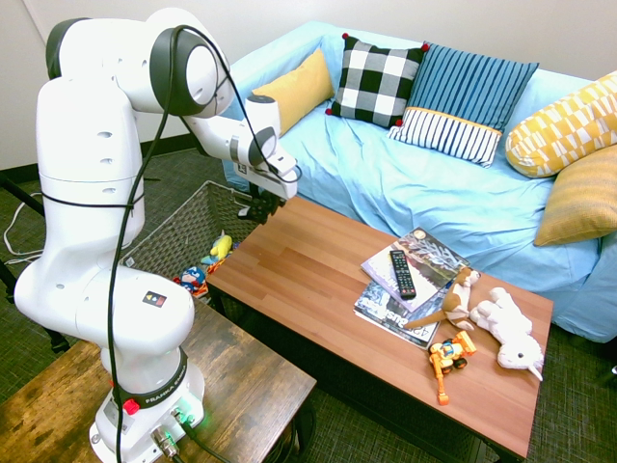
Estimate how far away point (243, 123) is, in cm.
89.8
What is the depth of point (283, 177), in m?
1.00
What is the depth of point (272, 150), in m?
0.92
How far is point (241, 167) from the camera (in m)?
1.10
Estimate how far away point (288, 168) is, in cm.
100.0
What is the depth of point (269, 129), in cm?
90.1
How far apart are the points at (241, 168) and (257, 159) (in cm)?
22.3
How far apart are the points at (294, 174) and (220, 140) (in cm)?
22.4
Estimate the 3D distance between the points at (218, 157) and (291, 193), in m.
0.22
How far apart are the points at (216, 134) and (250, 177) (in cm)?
22.7
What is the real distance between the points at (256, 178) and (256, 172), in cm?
2.3
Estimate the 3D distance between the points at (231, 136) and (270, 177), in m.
0.20
